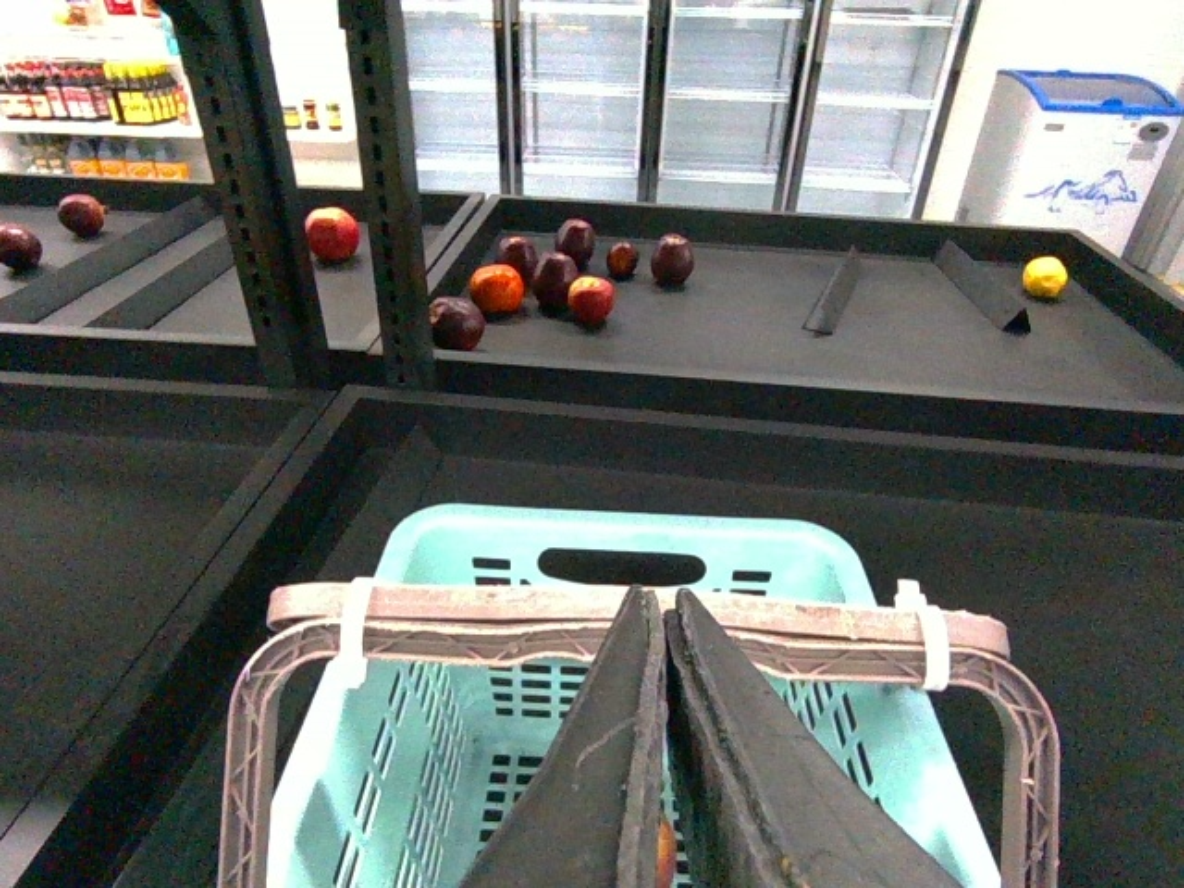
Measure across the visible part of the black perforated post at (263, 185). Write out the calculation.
Actual size ≈ 7.9 cm
Opposite edges: (221, 197), (294, 177)
Apparent size = √((294 − 221)² + (197 − 177)²) = 76 px
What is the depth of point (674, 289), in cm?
143.8
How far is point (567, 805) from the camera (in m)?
0.06
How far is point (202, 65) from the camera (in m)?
0.67
